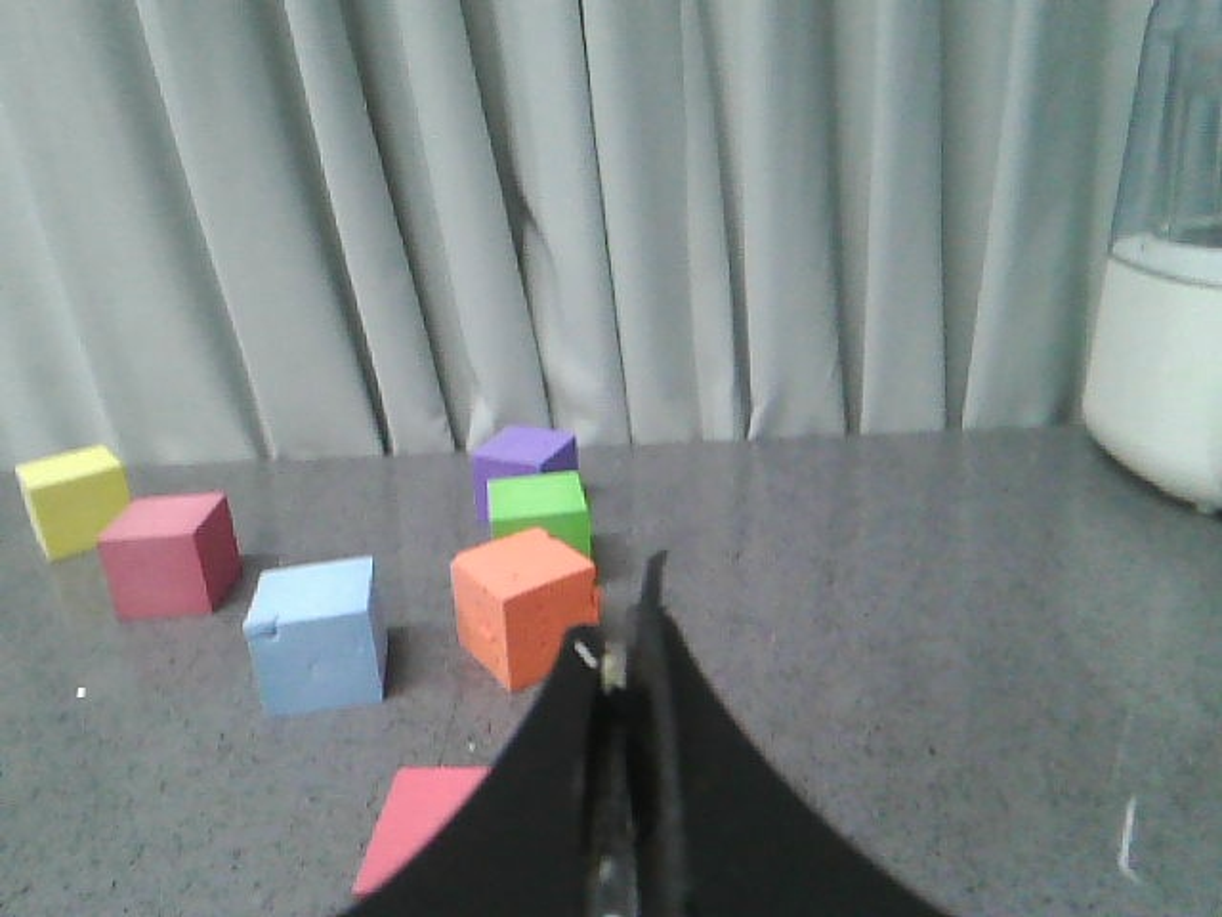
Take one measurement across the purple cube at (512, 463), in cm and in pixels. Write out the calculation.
Actual size ≈ 8.2 cm
Edge pixels: (475, 485), (569, 432)
Size in pixels = √((569 - 475)² + (485 - 432)²) = 108 px
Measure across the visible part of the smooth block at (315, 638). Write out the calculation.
Actual size ≈ 8.1 cm
Edge pixels: (305, 564), (325, 708)
Size in pixels = √((325 - 305)² + (708 - 564)²) = 145 px
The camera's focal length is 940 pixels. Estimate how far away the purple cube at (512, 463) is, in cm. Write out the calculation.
Distance = focal length × actual size / size in pixels = 940 × 8.2 / 108 = 71.4 cm
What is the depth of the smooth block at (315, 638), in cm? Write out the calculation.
Distance = focal length × actual size / size in pixels = 940 × 8.1 / 145 = 52.5 cm
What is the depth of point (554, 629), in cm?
52.0
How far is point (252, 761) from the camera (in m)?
0.479
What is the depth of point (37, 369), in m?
0.841
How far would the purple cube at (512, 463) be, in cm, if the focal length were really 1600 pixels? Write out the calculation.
Distance = focal length × actual size / size in pixels = 1600 × 8.2 / 108 = 121.5 cm
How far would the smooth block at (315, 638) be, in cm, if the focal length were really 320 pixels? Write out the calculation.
Distance = focal length × actual size / size in pixels = 320 × 8.1 / 145 = 17.9 cm
